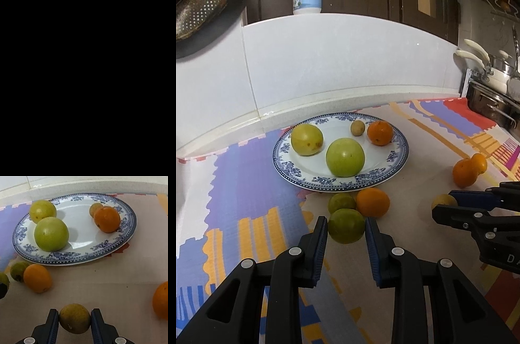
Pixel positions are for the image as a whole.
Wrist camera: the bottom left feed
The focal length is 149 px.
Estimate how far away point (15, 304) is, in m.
0.171
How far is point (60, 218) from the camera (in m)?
0.271
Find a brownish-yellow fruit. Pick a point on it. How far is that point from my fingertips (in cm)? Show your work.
Where the fingertips would meet: at (75, 314), depth: about 12.9 cm
Brownish-yellow fruit: at (74, 318), depth: about 10.9 cm
Ahead = object depth - fingertip depth = 10.9 - 12.9 = -2.0 cm
Right of the fingertips: about -0.1 cm
Down from the fingertips: about -0.2 cm
Distance = sqrt(ahead^2 + right^2 + down^2) = sqrt((-2.0)^2 + (-0.1)^2 + (-0.2)^2) = 2.0 cm
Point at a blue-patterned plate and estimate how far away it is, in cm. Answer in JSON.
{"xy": [127, 232], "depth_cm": 19.8}
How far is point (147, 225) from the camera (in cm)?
22.4
